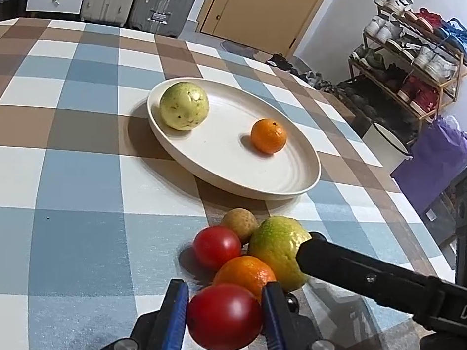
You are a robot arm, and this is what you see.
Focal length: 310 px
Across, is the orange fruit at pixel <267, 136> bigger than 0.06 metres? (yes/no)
No
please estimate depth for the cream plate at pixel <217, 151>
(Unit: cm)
Roughly 30.6 centimetres from the viewpoint.
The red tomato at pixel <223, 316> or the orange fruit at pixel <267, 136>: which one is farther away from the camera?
The orange fruit is deeper.
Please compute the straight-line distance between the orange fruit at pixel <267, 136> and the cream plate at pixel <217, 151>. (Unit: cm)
Straight line: 5.8 centimetres.
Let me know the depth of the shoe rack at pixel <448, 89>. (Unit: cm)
Its depth is about 120.3 centimetres.
